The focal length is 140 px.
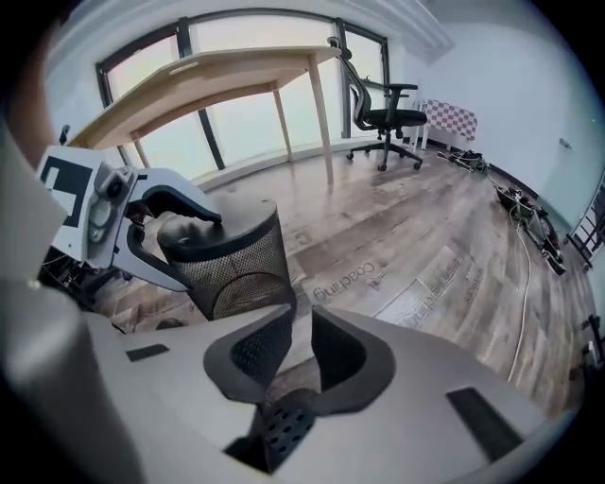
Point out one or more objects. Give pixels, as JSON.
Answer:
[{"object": "mesh wall", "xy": [231, 260]}, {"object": "wooden desk", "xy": [217, 77]}]

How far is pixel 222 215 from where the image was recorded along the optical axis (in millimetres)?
177

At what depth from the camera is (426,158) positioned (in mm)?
1227

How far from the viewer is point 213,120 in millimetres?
990

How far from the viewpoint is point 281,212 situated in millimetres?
688

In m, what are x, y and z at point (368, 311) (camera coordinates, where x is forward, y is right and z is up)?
(0.331, 0.165, -0.189)

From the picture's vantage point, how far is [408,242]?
1.530 ft

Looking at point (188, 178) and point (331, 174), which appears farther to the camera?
point (188, 178)

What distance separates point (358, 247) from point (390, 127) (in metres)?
1.105

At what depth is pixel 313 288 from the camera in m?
0.399

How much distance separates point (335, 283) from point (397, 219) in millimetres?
413

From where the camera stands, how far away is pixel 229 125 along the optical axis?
1.097 metres

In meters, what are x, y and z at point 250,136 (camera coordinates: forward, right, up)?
(1.263, -0.577, 1.080)

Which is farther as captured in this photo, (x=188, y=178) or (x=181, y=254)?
(x=188, y=178)

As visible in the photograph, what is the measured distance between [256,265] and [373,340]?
147 mm

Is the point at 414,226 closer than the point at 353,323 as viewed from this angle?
No

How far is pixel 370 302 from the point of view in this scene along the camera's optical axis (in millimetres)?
348

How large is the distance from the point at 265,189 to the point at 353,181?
1.900 feet
